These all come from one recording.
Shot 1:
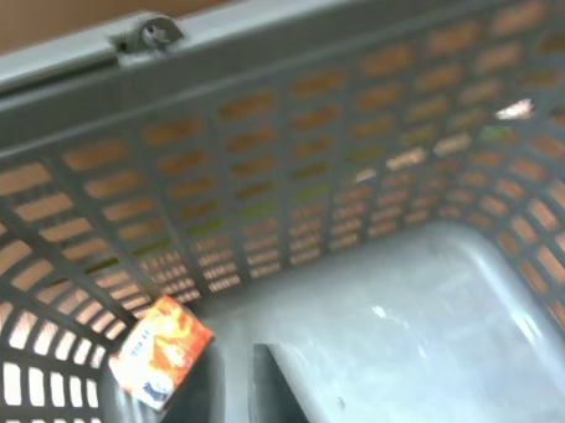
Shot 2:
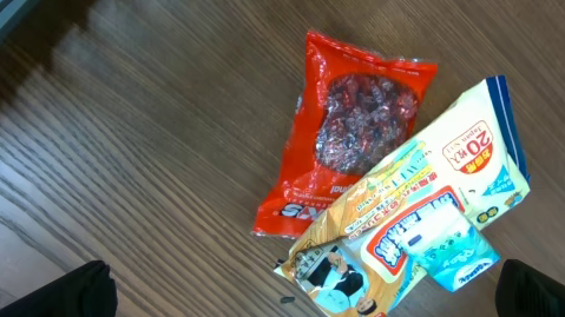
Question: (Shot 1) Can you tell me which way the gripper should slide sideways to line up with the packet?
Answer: Left

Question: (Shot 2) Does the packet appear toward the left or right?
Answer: Right

